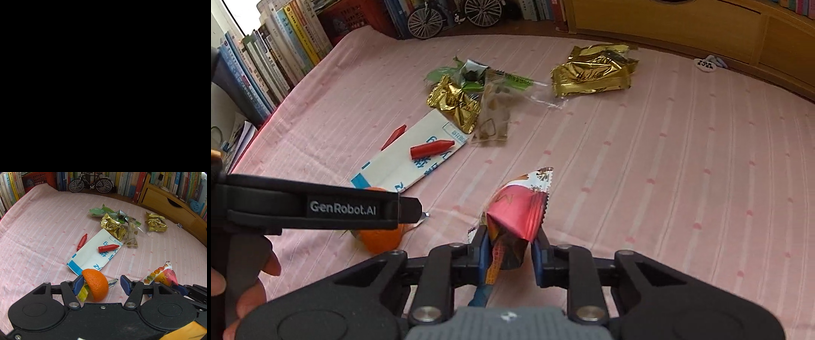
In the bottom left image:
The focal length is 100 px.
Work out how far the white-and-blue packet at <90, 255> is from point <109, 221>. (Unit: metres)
0.088 m
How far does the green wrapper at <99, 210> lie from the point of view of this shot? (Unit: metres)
0.242 m
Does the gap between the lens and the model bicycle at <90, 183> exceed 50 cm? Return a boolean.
false
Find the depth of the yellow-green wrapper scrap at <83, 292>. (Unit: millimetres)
140 mm
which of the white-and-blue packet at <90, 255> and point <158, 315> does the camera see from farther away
the white-and-blue packet at <90, 255>
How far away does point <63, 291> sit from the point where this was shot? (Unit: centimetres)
7.6 cm
